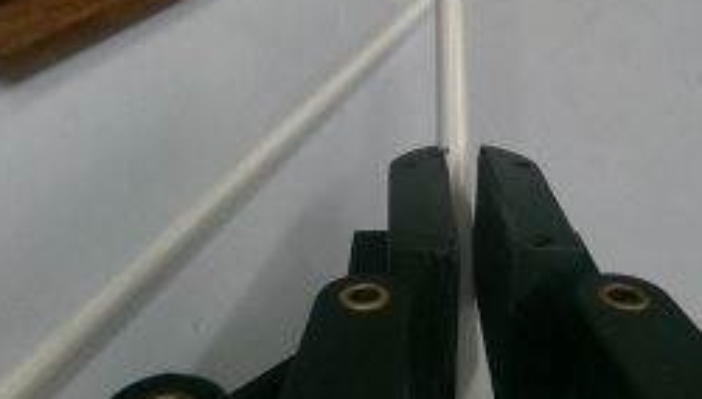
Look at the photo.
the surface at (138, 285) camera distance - 13.5 cm
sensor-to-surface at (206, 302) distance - 13.5 cm
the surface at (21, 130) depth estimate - 15.0 cm
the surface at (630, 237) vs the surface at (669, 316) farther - The surface at (630, 237)
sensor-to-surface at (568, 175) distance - 15.8 cm
